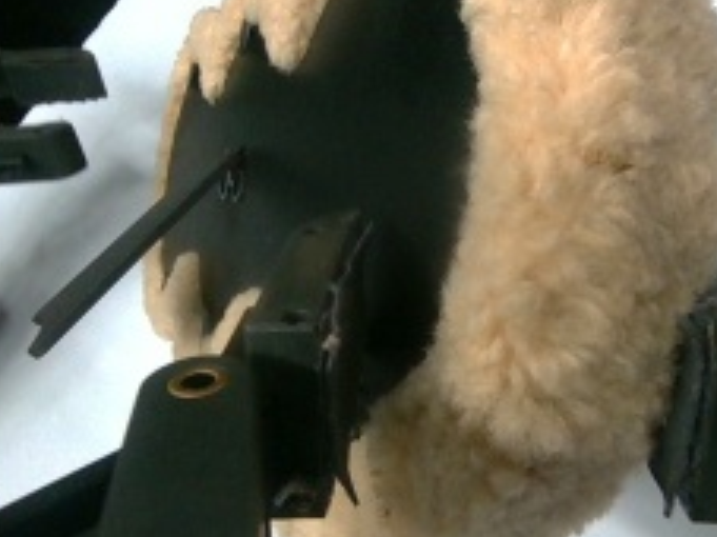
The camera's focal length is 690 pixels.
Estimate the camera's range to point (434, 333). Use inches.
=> 3.5 in
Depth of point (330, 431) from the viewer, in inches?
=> 3.1 in
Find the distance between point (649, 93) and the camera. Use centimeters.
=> 6.9 cm
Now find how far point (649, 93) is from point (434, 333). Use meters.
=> 0.039 m
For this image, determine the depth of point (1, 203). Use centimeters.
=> 46.2 cm
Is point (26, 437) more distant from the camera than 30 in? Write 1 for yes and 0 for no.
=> 0
